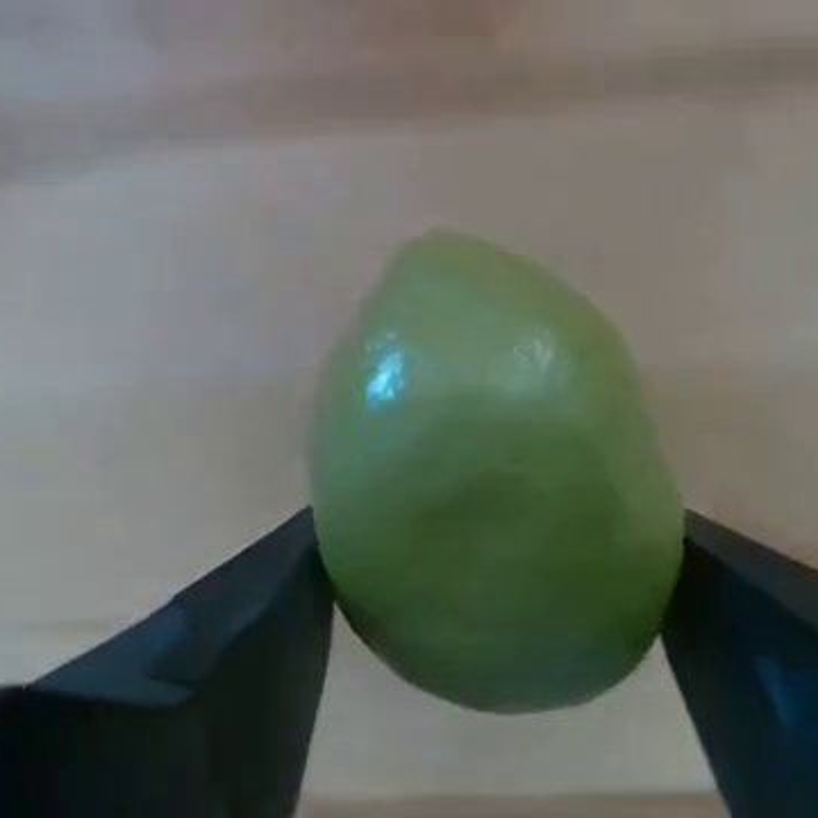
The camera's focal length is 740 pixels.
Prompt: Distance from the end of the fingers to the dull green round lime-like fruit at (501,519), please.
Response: 0.03 m away.

